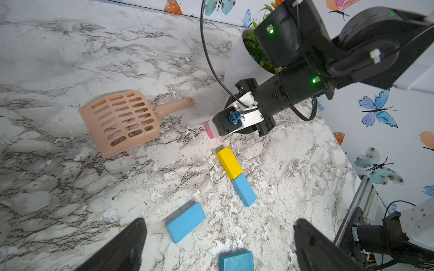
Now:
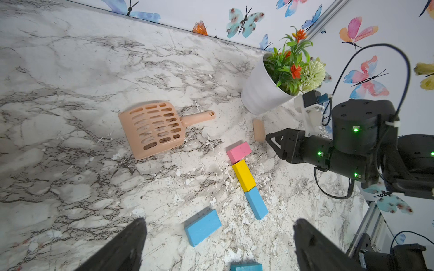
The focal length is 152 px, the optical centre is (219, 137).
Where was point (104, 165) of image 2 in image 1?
[64, 168]
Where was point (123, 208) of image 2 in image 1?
[91, 213]
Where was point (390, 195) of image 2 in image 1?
[381, 167]
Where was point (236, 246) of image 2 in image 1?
[225, 237]
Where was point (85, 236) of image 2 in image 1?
[47, 248]
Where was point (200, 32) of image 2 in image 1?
[174, 11]
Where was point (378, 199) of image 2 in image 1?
[370, 172]
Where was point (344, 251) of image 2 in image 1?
[338, 227]
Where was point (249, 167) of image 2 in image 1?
[235, 154]
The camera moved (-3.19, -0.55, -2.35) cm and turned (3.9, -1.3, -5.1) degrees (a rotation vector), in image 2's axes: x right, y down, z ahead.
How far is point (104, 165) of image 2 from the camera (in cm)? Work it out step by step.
In image 1: (64, 168)
Lens distortion: small
Corrected for the turn = (64, 168) rotated by (-3.9, 1.3, 5.1) degrees = (66, 164)
Shift in x = 66 − 104 = -38 px
Pixels from centre = 66 − 219 = -153 px
Depth = (focal length × move right − pixels from centre × move ahead) / shift = (152 × (-3.19) − (-153) × (-2.35)) / (-38) = (-484.88 − 359.55) / (-38) = -844.43 / (-38) = 22.2 cm
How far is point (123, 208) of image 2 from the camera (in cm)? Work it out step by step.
In image 1: (91, 213)
Lens distortion: small, but non-square pixels can throw off triangulation
Depth ≈ 22.3 cm
